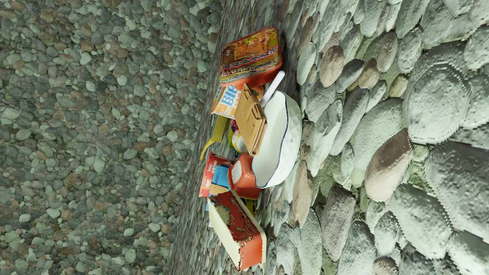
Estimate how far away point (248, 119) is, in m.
0.750
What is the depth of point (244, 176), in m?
0.799
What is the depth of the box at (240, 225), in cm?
74.4
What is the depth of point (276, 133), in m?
0.709
